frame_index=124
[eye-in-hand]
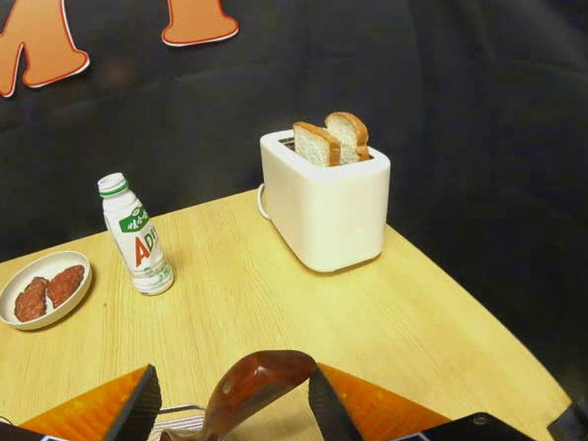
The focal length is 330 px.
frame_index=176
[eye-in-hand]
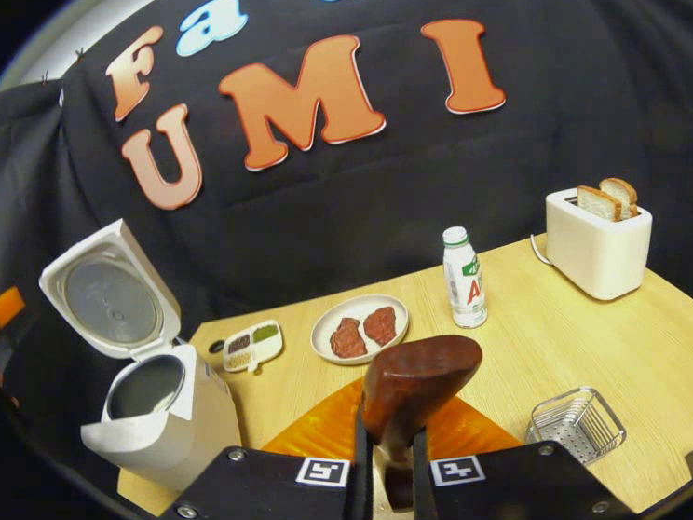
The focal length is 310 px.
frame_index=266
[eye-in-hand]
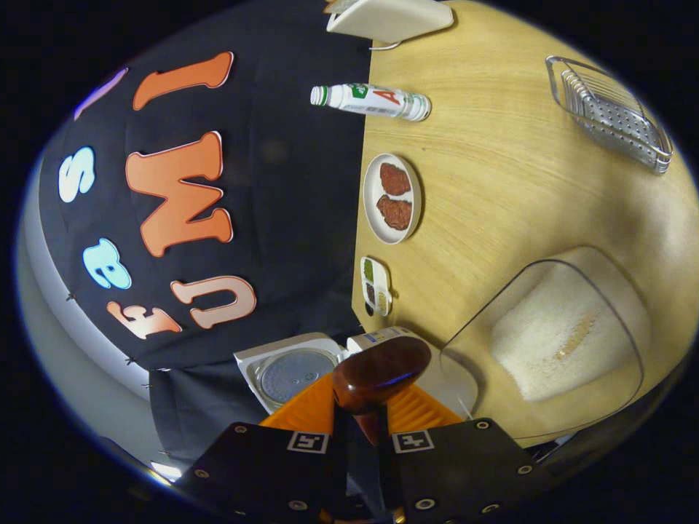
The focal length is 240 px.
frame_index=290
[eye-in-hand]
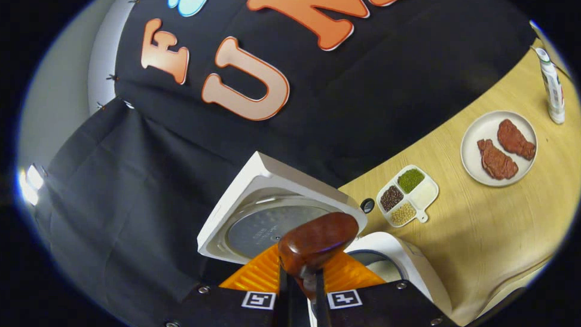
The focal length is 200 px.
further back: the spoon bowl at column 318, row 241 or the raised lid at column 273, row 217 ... The raised lid
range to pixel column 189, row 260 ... 0.691m
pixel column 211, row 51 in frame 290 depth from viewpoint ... 0.462m
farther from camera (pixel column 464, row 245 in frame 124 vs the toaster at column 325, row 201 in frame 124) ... Pixel column 464, row 245 in frame 124
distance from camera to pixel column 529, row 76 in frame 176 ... 0.514m
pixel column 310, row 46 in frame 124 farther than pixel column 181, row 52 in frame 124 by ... 0.098m
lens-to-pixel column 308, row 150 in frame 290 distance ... 0.701m
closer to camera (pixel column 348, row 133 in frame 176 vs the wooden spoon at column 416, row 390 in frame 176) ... The wooden spoon at column 416, row 390 in frame 176
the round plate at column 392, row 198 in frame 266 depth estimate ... 0.467m
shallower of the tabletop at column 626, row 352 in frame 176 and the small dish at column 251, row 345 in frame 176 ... The tabletop
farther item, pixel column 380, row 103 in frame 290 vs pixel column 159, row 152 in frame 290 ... Pixel column 159, row 152 in frame 290
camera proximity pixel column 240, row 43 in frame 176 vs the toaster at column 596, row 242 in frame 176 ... The toaster at column 596, row 242 in frame 176
